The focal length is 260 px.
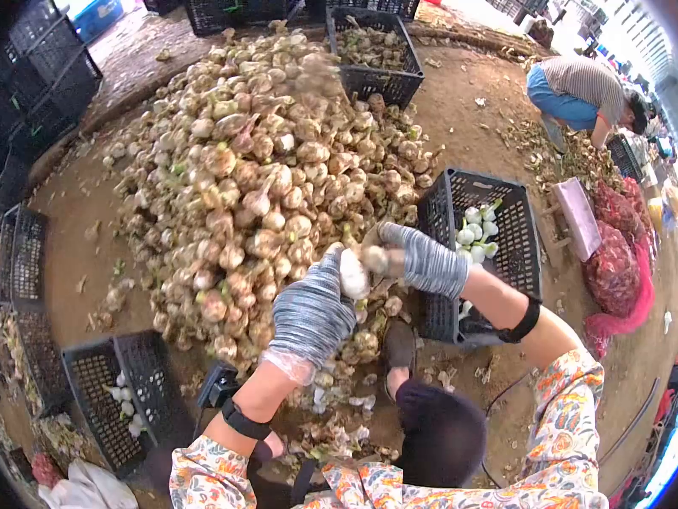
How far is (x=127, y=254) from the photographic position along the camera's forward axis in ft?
2.266

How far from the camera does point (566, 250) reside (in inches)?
31.70

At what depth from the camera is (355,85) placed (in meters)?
0.707

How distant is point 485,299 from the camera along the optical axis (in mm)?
257

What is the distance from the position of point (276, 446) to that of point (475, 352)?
26.47 inches

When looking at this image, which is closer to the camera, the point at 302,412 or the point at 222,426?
the point at 222,426

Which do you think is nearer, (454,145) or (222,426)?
(222,426)

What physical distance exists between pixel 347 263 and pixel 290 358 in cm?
12.0

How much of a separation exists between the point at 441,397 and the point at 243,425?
31.7cm

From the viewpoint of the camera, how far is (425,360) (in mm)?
712

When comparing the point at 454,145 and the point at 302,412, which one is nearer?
the point at 302,412

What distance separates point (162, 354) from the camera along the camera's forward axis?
1.958 feet

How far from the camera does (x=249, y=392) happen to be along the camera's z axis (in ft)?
0.822

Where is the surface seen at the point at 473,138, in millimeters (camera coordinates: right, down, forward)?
(578, -500, 927)

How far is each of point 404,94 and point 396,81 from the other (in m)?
0.081

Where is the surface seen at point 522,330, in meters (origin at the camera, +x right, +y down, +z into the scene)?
(0.222, 0.091, 0.248)

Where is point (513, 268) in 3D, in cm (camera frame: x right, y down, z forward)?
(53.4, 4.2, 66.8)

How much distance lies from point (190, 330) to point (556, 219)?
1.475 metres

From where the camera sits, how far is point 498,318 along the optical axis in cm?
25.8

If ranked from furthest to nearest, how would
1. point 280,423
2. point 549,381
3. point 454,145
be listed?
point 454,145, point 280,423, point 549,381

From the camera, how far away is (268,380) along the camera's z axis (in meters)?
0.250

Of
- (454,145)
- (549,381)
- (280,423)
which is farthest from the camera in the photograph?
(454,145)

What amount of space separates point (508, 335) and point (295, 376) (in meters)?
0.256
